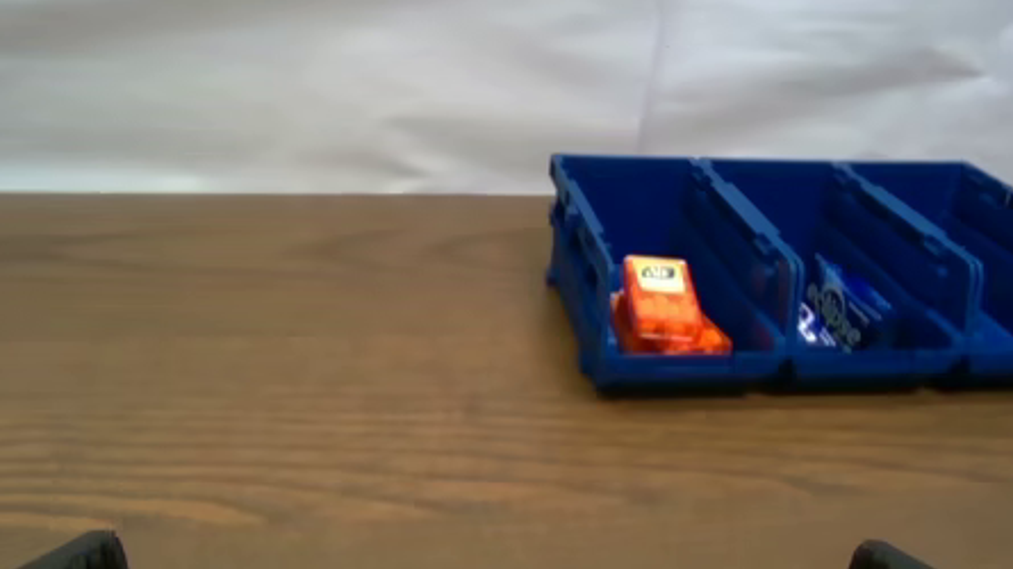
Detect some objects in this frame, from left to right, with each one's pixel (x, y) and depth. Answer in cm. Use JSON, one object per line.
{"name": "blue plastic bin", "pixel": [606, 208], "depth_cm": 49.0}
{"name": "orange packet", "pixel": [659, 310], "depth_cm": 39.0}
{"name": "blue plastic bin", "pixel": [829, 210], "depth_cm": 49.4}
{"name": "blue packet", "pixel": [854, 315], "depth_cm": 42.6}

